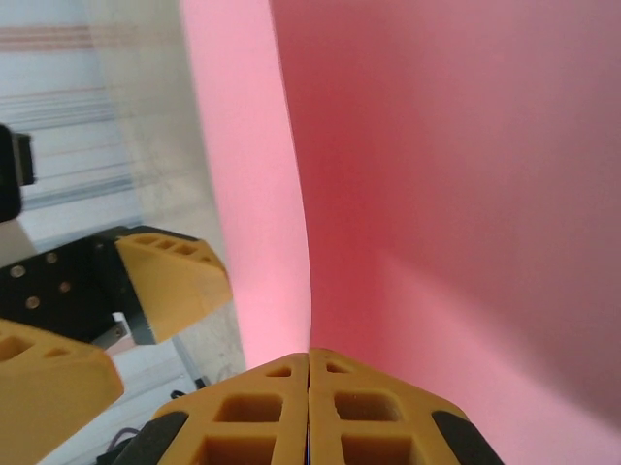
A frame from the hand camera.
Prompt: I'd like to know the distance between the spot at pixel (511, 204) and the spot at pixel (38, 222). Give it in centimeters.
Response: 68.4 cm

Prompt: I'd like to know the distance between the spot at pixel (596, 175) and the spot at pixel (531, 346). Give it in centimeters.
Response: 3.9 cm

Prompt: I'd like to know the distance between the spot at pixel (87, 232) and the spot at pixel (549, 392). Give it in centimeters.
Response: 68.3 cm

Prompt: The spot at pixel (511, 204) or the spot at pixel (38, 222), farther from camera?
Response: the spot at pixel (38, 222)

